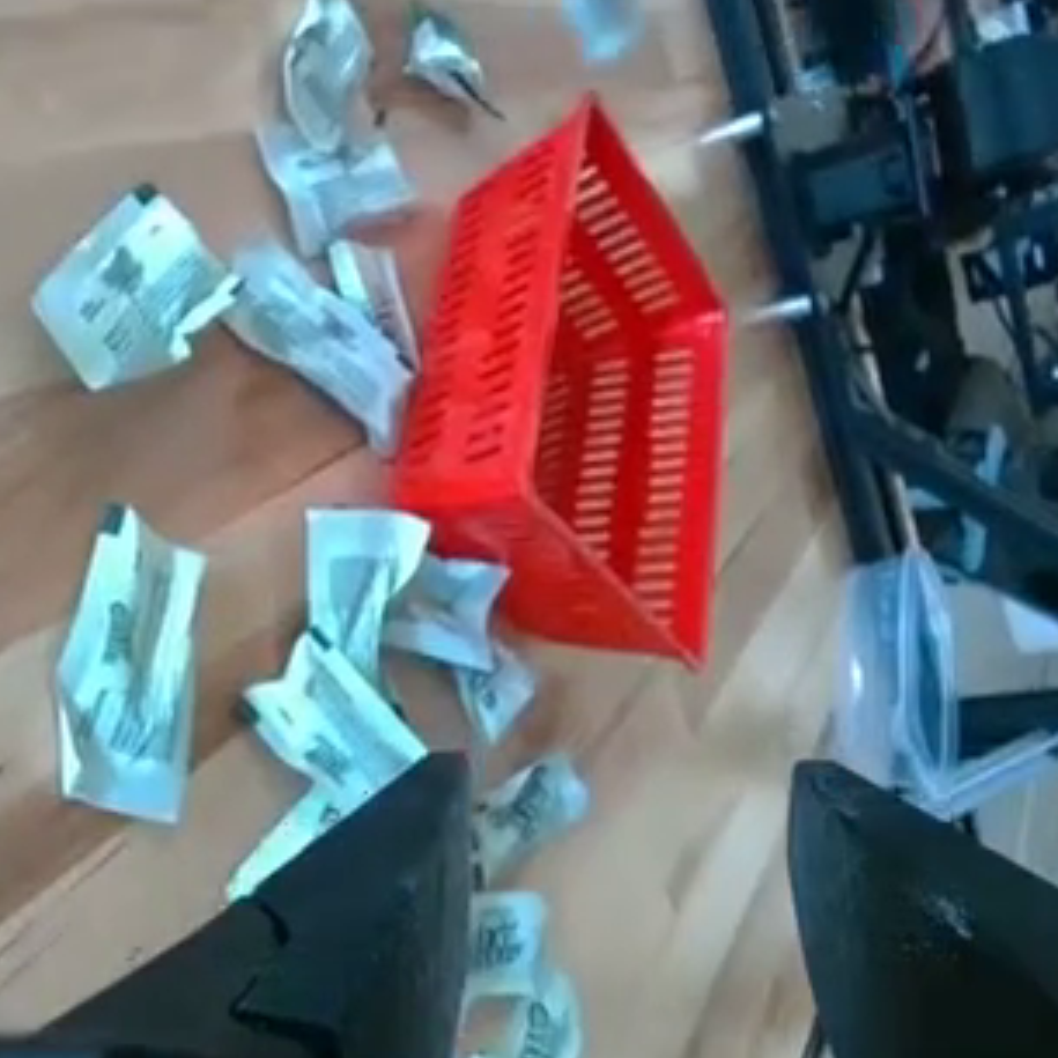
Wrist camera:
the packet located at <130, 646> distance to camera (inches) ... 9.3
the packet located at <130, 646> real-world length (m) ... 0.063
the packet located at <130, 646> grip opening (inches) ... 1.1
